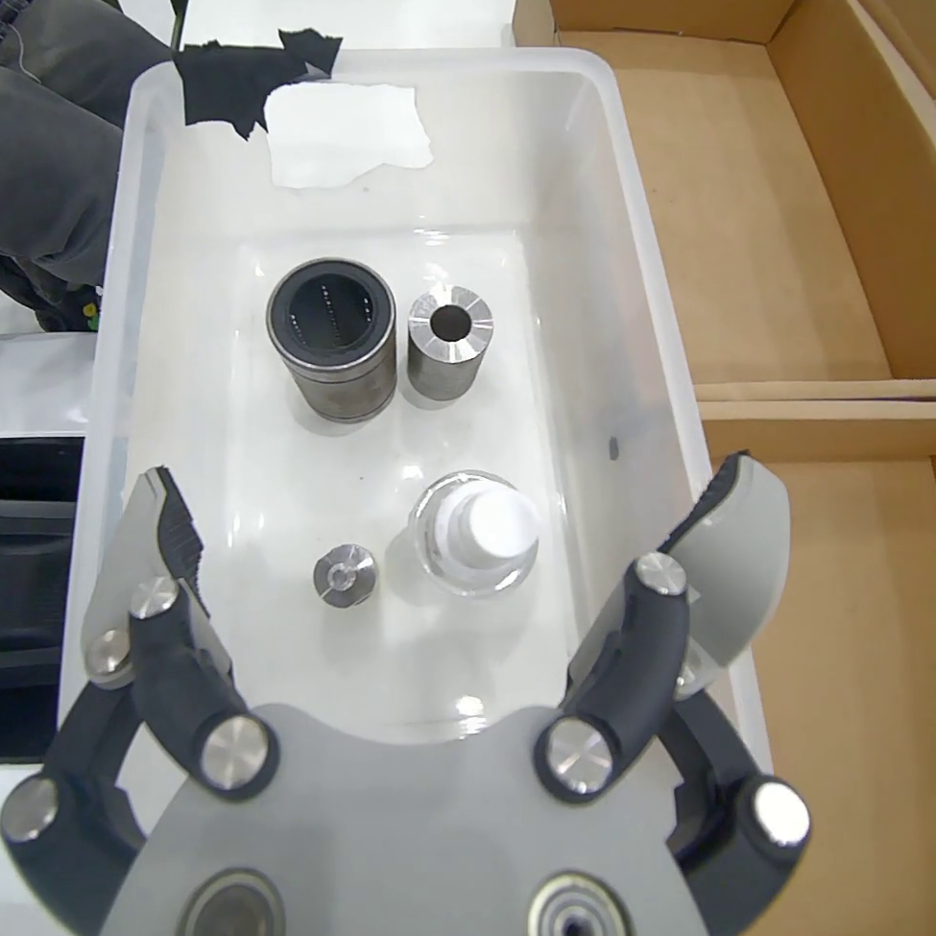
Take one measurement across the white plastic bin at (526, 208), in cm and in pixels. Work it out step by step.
True span ~ 19.5 cm
Opposite edges: (97, 360), (697, 415)
Span in the image = sqrt((697 - 97)**2 + (415 - 360)**2) = 603 px
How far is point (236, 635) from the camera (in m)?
0.216
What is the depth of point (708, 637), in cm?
8.4
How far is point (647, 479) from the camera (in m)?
0.166
